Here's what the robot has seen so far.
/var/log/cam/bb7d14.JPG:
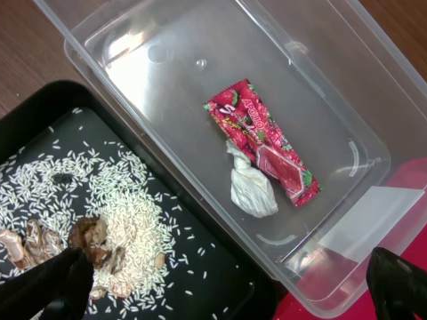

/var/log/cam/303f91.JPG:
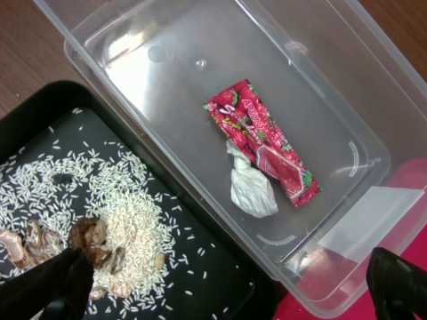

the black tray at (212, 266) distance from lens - 0.275 m.
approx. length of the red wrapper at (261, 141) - 0.135 m.
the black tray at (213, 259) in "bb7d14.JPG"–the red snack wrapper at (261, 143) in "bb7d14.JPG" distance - 0.120 m.
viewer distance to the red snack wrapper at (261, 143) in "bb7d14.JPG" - 0.276 m.
